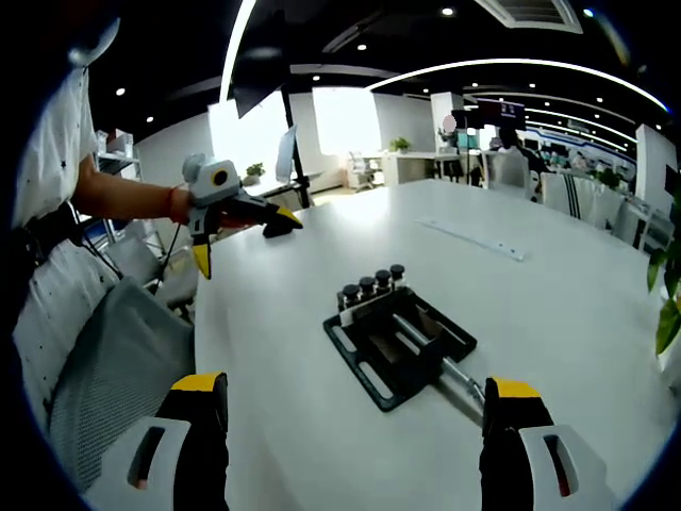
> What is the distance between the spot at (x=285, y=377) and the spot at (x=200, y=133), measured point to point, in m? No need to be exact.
4.59
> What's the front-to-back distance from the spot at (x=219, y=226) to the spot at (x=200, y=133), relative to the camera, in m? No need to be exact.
2.52
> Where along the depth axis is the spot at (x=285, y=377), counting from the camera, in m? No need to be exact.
0.23
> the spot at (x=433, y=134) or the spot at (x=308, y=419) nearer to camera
spot at (x=308, y=419)
